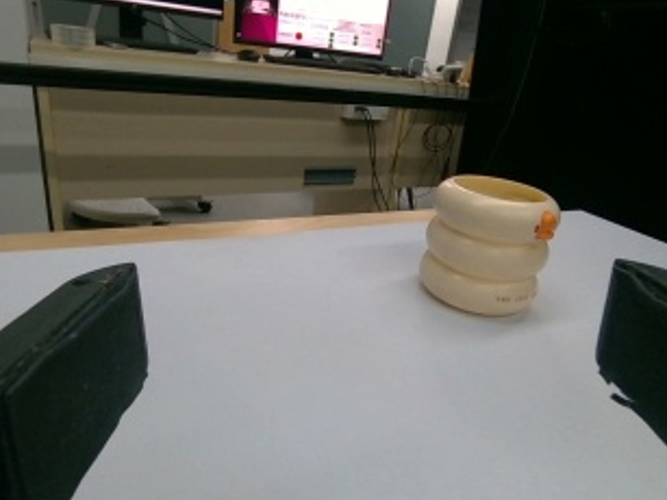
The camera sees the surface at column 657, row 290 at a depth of 0.08 meters.
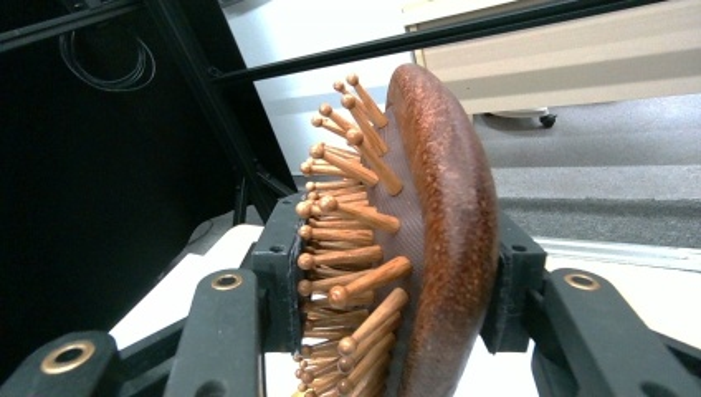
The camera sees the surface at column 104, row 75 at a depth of 1.19 meters.
